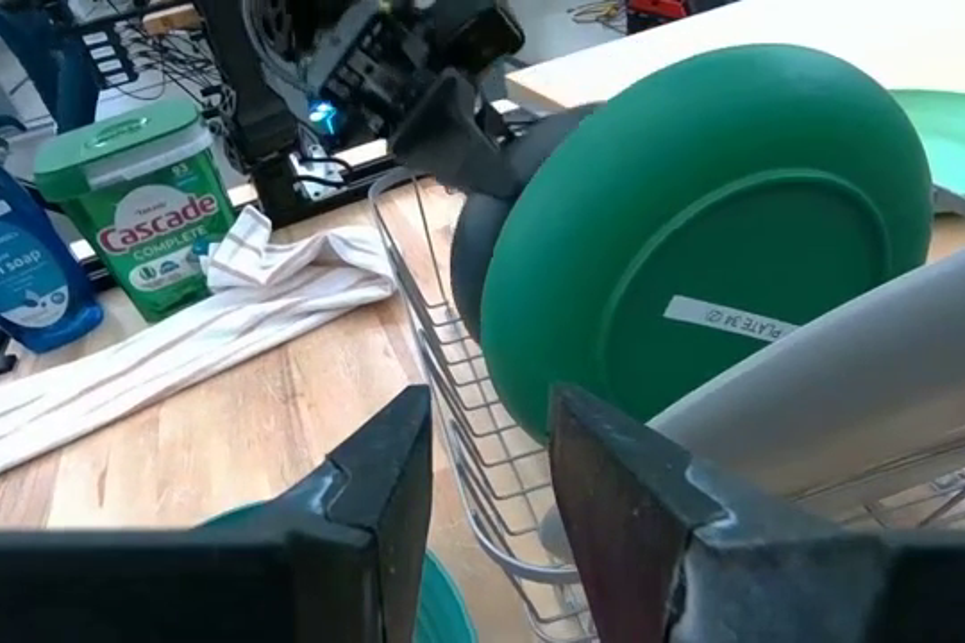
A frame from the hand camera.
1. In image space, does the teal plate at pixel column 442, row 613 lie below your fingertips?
Yes.
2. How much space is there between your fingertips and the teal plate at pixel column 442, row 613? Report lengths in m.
0.25 m.
